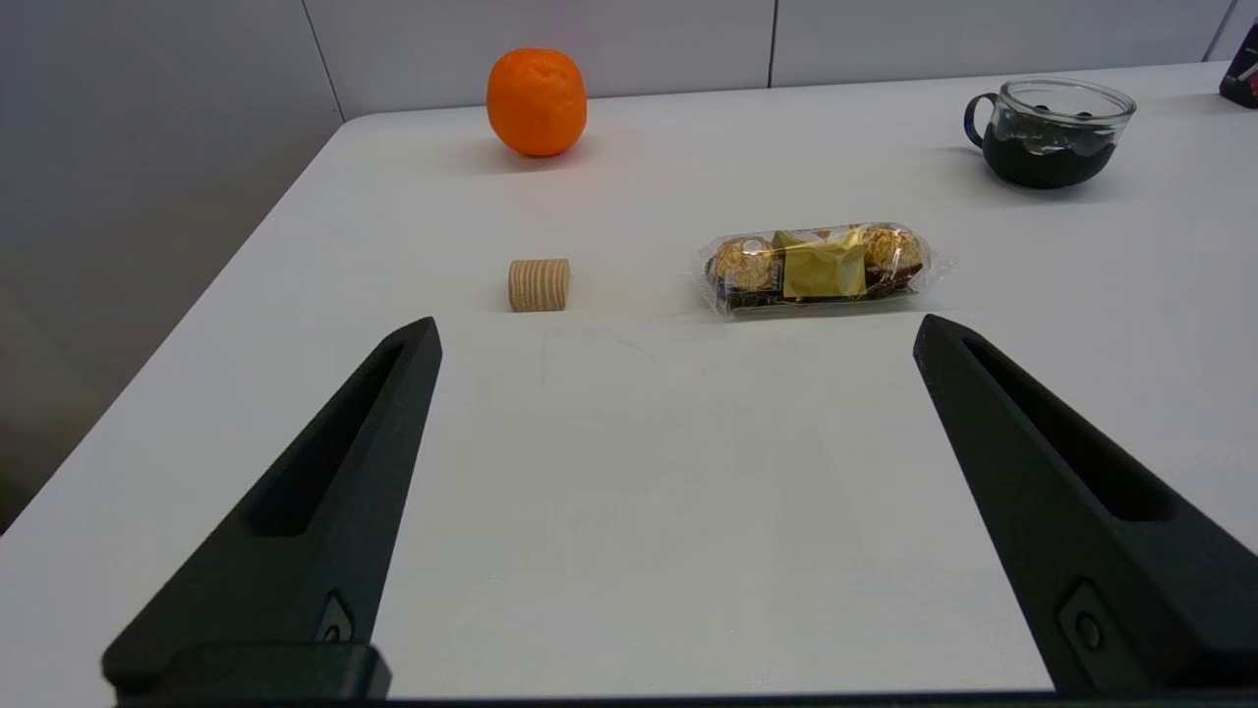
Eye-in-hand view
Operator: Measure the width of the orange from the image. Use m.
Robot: 0.071 m
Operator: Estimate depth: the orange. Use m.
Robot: 0.443 m
